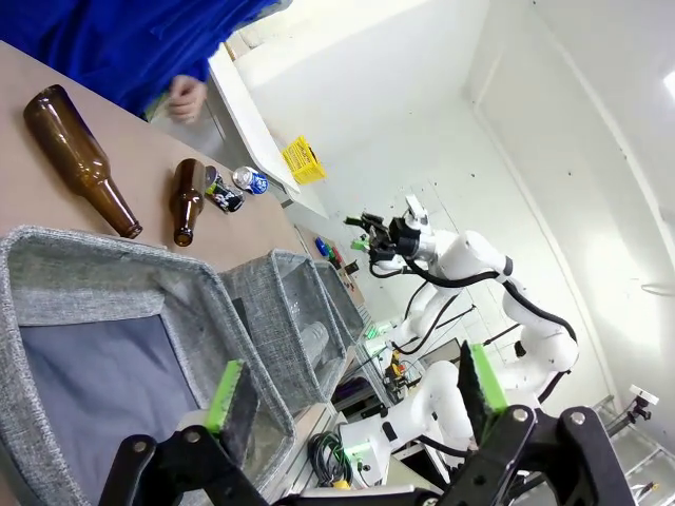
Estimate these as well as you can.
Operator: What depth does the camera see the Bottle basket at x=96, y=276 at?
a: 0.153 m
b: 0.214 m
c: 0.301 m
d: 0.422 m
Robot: c
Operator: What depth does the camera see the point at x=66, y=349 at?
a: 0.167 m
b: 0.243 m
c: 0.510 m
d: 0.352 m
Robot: b
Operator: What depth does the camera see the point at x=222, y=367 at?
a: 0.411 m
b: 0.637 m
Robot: a
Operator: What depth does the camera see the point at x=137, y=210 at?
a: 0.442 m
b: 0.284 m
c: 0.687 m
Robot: a
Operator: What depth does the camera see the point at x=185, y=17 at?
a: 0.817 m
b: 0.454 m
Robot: b
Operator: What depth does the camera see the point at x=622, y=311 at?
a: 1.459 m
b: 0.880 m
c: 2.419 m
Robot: c
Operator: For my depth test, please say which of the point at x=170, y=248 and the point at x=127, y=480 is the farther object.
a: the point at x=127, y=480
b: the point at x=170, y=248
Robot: b
